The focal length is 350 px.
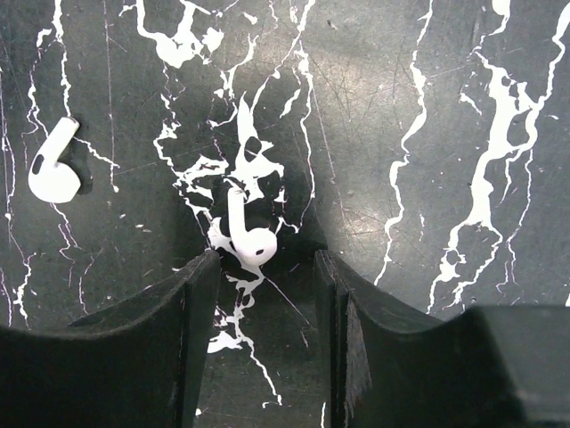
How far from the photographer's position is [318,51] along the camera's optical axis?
0.421 feet

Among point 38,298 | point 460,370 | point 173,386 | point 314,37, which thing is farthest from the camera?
point 38,298

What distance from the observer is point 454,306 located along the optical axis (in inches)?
6.44

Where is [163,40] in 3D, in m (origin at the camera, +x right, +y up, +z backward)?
(-0.044, 0.064, -0.126)

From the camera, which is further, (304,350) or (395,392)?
(304,350)

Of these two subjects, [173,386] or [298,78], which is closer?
[173,386]

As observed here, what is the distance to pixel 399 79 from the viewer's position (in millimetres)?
132

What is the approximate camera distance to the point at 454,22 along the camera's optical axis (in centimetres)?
12.6

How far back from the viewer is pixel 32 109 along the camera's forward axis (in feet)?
0.433

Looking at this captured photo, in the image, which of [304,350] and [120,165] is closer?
[120,165]

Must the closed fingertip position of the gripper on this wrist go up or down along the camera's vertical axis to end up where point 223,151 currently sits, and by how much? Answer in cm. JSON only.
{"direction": "up", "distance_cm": 4.3}

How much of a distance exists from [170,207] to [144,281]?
37 millimetres

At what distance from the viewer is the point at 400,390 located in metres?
0.056

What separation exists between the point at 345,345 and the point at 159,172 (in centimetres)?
9.8

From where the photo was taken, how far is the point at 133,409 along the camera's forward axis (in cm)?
6.6

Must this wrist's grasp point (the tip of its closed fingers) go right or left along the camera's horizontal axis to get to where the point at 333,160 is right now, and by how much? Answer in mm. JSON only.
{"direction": "right", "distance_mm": 27}

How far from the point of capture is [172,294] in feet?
0.302

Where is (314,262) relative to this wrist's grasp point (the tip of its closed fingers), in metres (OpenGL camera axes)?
(0.021, -0.003, -0.001)

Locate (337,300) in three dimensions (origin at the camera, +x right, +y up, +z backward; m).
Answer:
(0.014, -0.023, -0.097)

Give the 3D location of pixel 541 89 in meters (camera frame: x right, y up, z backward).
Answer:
(0.099, 0.049, -0.134)

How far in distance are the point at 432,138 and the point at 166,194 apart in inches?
4.33

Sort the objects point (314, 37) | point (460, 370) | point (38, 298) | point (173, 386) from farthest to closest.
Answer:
point (38, 298) → point (314, 37) → point (173, 386) → point (460, 370)

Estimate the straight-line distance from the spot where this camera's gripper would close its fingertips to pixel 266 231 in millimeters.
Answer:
11

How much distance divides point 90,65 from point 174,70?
3.1cm

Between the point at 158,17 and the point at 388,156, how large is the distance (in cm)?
10.0

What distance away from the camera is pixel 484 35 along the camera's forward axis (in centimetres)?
12.8

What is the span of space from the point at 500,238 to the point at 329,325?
0.096 meters
